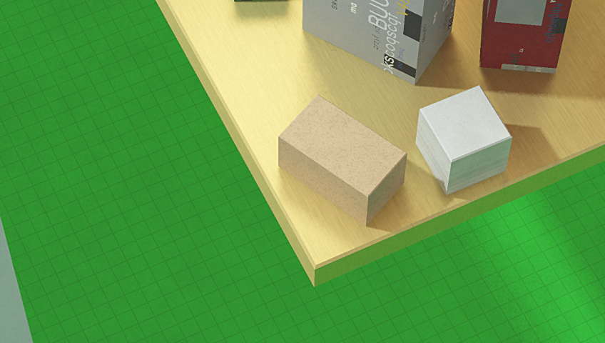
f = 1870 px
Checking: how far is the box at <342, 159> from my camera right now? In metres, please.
approx. 1.27 meters

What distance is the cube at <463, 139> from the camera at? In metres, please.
approx. 1.28 meters

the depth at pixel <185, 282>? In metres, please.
approx. 2.18 meters

